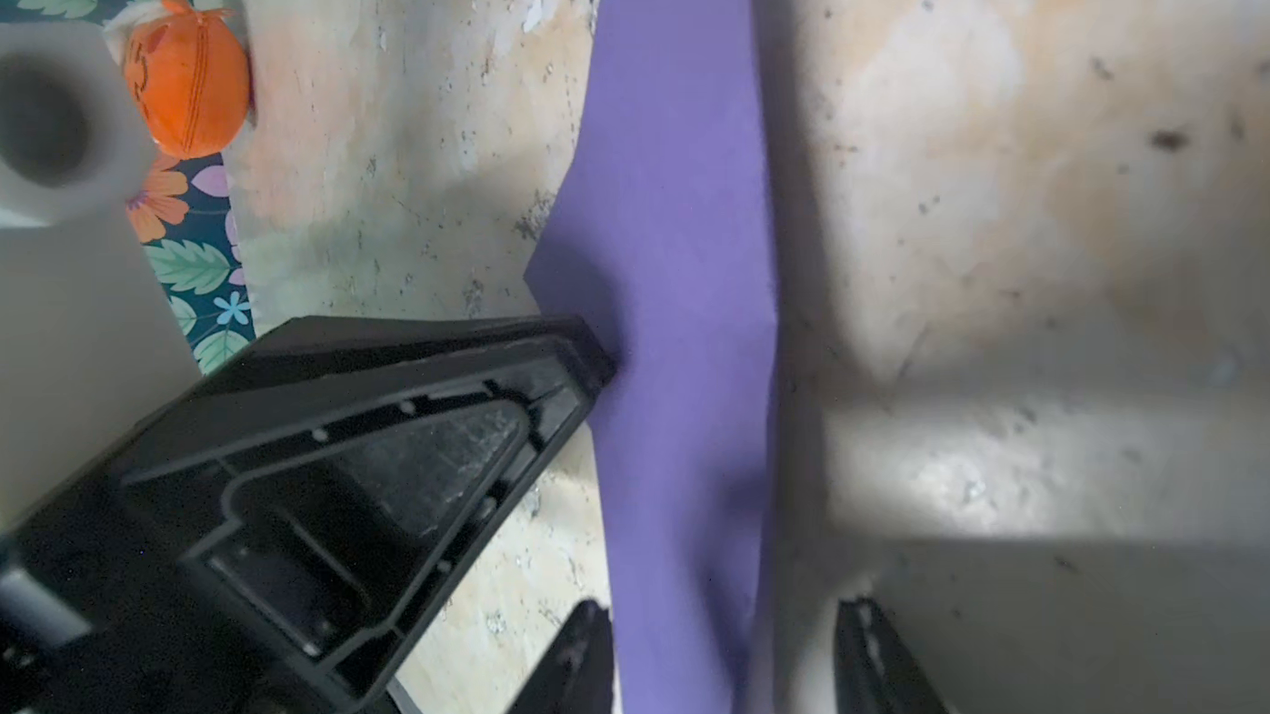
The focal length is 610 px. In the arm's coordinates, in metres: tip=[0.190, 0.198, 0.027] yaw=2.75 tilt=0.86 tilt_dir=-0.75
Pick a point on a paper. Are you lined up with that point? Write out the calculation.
Paper: at (656, 246)
Spot straight below the gripper: (799, 569)
Gap right in the picture ≈ -0.032 m
Gap up in the picture ≈ 0.052 m
Picture right, in the arm's axes = (cos(yaw), sin(yaw)) = (cos(2.75), sin(2.75)) = (-0.924, 0.382)
Picture up, in the arm's axes = (-sin(yaw), cos(yaw)) = (-0.382, -0.924)
Move = gap right × picture right + gap up × picture up = -0.032 × (-0.924, 0.382) + 0.052 × (-0.382, -0.924) = (0.010, -0.060) m
Goal = tip + move = (0.190, 0.198) + (0.010, -0.060) = (0.200, 0.138) m
Length of the move = √(0.010² + (-0.060)²) = 0.061 m
Lined up (within 0.02 m)? 0.061 ≥ 0.02, so no
